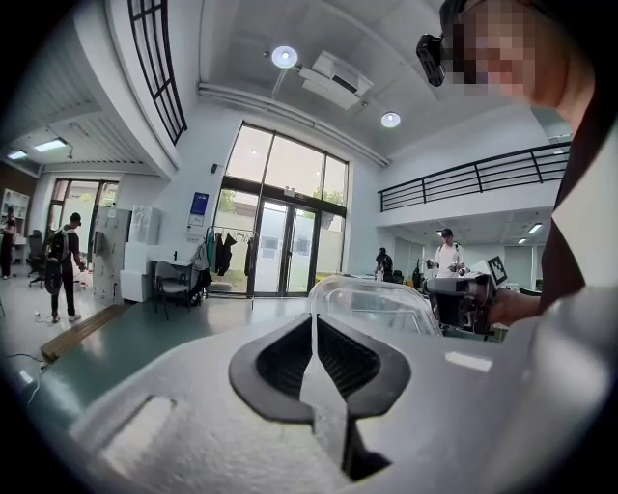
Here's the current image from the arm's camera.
- The point at (266, 166) vs the point at (325, 170): is the first one farther from the camera?
- no
- Let me know the depth of the point at (347, 139).
- 3.83 m
- depth of the point at (251, 141)
- 3.21 m
- camera distance: the point at (188, 299) less than the point at (273, 242)?
- yes
- The point at (266, 166) from the point at (273, 242), distance?
- 1.96 m
- What's the range from the camera to the point at (295, 134)?
- 3.59 m
- how far is the point at (325, 170) from the point at (347, 139) in real life
- 1.18 m
